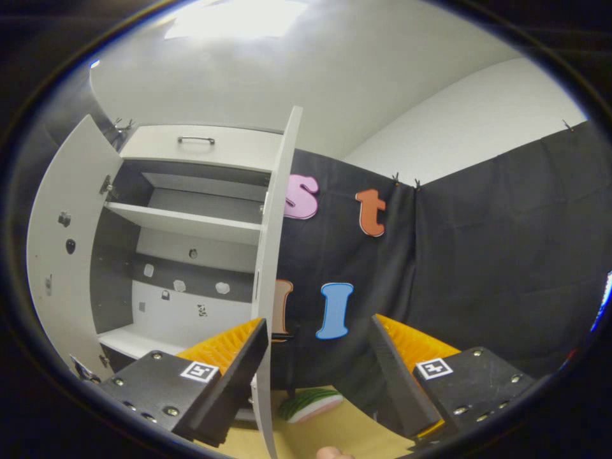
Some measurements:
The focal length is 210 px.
Q1. distance from camera to the point at (305, 182)?
A1. Close to 91.5 cm.

Q2. distance from camera to the point at (390, 166)?
A2. Close to 147.9 cm.

Q3. distance from camera to the point at (189, 317)?
A3. Close to 58.2 cm.

Q4. distance from camera to the point at (442, 196)?
A4. Close to 90.8 cm.

Q5. distance from camera to the point at (176, 341)?
A5. Close to 53.5 cm.

